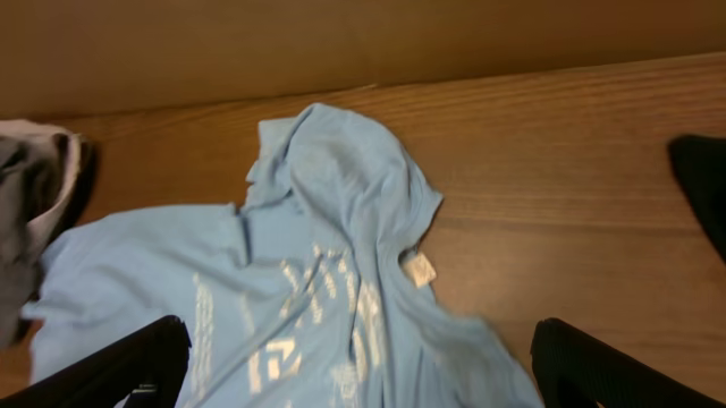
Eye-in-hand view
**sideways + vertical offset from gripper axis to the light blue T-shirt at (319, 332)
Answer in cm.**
4.3 centimetres left and 20.8 centimetres down

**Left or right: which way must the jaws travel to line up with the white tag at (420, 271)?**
Right

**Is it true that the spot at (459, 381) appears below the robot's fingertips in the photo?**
Yes

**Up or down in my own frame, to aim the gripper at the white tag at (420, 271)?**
Down

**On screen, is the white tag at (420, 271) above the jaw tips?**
Yes

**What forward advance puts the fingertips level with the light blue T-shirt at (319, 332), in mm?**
216 millimetres

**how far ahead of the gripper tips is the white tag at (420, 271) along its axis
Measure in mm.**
233 millimetres

